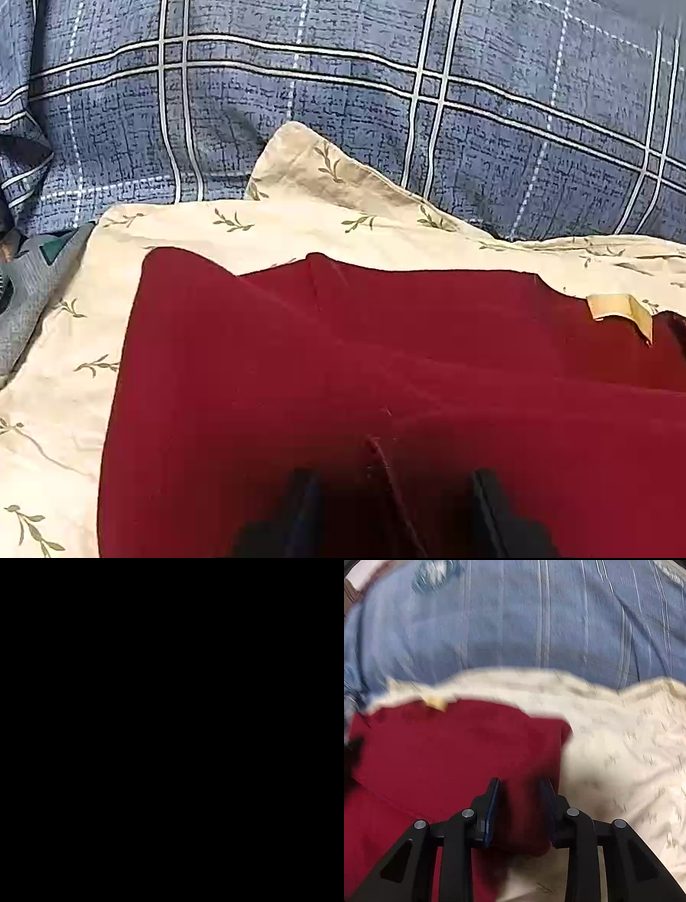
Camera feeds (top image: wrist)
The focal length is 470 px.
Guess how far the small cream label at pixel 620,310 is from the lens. Its depth is about 0.209 m.
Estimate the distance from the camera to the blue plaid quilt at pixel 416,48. I'd estimate 0.245 m.
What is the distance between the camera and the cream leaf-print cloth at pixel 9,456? It's roughly 0.122 m from the lens.
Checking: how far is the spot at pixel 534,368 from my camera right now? Depth: 0.173 m.
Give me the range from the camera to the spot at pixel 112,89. Roughly 0.248 m.
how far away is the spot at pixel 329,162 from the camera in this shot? 0.247 m.
